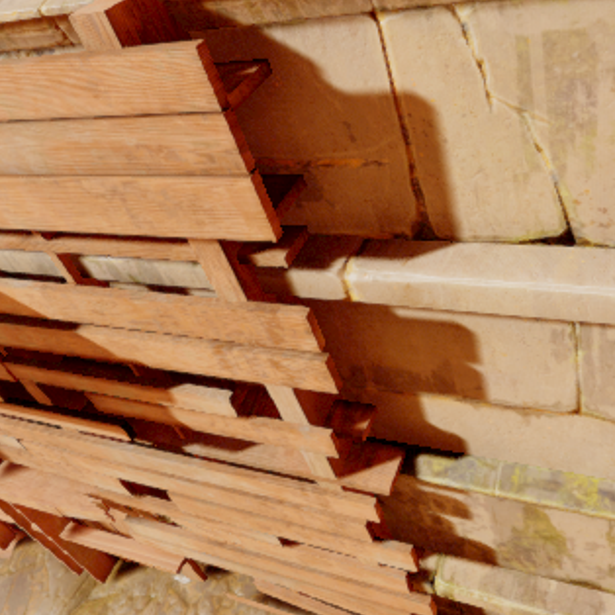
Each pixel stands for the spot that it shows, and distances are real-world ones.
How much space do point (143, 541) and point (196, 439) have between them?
1826 millimetres

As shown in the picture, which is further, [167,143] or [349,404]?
[349,404]

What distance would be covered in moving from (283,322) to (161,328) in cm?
60

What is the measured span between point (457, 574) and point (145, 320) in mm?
2169

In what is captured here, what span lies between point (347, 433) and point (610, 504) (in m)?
1.12

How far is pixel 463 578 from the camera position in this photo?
11.0 feet

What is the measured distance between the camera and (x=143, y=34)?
1.71 meters

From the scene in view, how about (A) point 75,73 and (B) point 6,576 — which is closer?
(A) point 75,73

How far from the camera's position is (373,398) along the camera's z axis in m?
2.82

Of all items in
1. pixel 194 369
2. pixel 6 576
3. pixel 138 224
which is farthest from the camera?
pixel 6 576

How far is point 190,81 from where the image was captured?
1.58m

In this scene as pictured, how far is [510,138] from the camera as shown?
1.62 metres

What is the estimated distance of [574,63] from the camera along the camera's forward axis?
4.60ft

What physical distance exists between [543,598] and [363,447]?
4.10 ft

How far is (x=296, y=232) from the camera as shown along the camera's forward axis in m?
2.12

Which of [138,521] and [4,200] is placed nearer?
[4,200]

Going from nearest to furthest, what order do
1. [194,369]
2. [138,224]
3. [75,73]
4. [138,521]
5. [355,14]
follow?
[355,14]
[75,73]
[138,224]
[194,369]
[138,521]

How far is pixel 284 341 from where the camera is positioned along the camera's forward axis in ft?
7.31

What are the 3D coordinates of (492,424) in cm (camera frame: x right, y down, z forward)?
(79, 48, 258)

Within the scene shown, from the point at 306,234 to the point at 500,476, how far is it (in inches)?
56.0

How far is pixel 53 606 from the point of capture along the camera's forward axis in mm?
5944

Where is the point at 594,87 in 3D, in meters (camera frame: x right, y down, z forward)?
(0.70, -0.54, 1.42)

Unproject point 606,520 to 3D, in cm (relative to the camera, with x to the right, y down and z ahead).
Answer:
(129, 91, 260)
